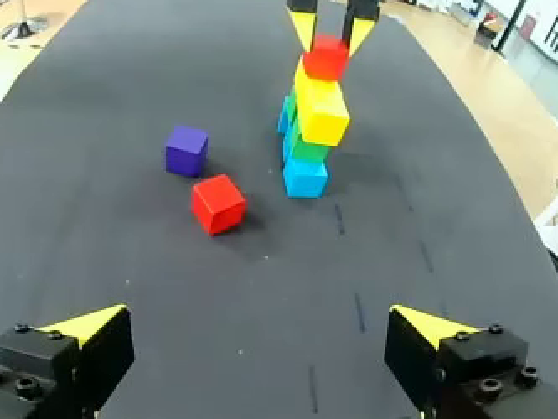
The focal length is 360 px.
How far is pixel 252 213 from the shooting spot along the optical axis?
0.980 feet

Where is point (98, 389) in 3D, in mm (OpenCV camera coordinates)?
(-47, 48, 76)

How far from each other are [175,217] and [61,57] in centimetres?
31.1

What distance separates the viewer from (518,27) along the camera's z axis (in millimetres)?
3382

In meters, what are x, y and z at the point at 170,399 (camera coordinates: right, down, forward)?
(-0.068, 0.122, 0.194)

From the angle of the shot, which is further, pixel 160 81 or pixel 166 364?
pixel 160 81

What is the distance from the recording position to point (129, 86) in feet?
1.21

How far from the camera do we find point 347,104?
43.9 cm

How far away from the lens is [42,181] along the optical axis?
0.27 metres

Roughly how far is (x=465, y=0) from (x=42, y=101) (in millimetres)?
5267

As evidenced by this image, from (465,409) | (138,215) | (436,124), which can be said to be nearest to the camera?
(465,409)

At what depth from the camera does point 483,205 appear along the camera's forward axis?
14.90 inches

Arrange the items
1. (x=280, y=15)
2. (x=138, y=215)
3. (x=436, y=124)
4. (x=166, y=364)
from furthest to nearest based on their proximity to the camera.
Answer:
(x=280, y=15)
(x=436, y=124)
(x=138, y=215)
(x=166, y=364)

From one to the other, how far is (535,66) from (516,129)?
184.7 centimetres

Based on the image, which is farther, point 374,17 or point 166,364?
point 374,17

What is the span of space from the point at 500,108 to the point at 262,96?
2816 mm

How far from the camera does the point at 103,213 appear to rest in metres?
0.26

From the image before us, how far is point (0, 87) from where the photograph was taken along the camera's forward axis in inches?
56.72

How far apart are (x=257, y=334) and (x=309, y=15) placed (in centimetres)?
23.9

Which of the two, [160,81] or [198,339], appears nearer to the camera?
[198,339]

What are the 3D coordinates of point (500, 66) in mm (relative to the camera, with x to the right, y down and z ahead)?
(2495, -1562, 3171)

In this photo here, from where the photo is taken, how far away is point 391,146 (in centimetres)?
40.3

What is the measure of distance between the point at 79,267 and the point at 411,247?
28.3cm
